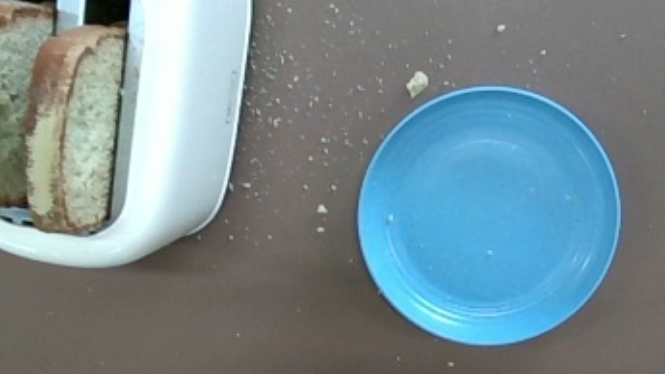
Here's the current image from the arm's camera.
Find the depth of the blue plate. Answer in a sentence. Answer: It's about 22.9in away.
Planning a pinch grasp on the blue plate: how wide is it? Answer in a sentence. Answer: That'd be about 7.7in.
